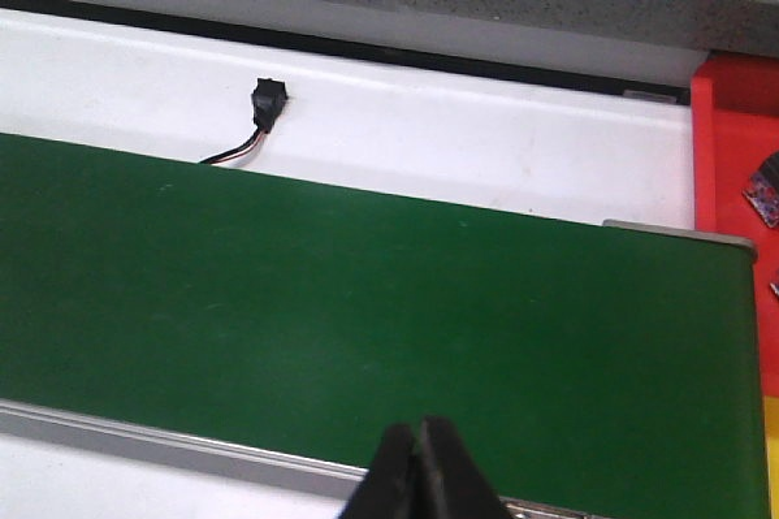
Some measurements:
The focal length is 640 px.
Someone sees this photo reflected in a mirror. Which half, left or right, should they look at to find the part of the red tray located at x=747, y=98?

Left.

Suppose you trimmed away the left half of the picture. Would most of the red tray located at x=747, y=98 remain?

Yes.

